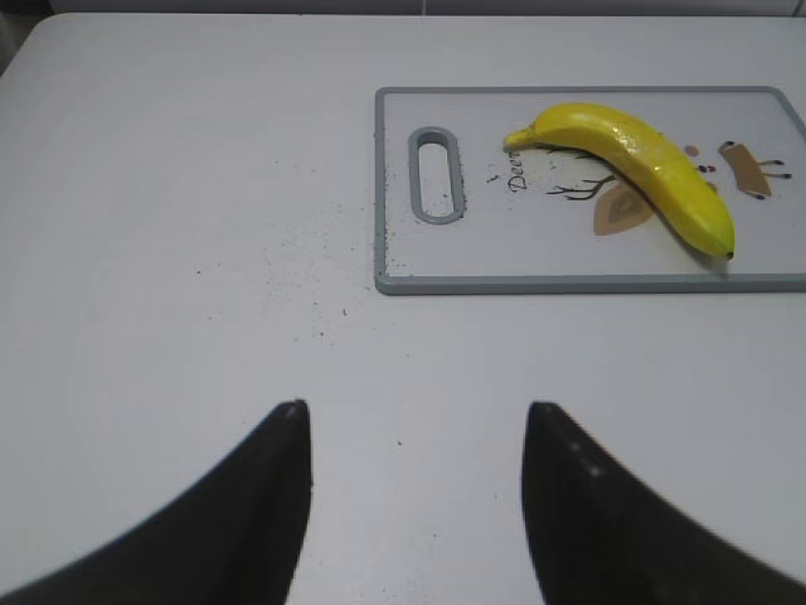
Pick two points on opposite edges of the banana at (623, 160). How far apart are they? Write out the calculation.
Actual span ~ 16.1 cm
Opposite edges: (539, 115), (730, 217)
Apparent span = sqrt((730 - 539)**2 + (217 - 115)**2) = 217 px
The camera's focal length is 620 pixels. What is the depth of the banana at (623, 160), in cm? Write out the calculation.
Depth = focal length * actual span / apparent span = 620 * 16.1 / 217 = 46.0 cm
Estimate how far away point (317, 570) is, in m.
0.310
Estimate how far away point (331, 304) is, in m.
0.415
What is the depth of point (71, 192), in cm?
48.7
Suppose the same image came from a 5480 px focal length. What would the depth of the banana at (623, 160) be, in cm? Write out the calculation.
Depth = focal length * actual span / apparent span = 5480 * 16.1 / 217 = 406.6 cm
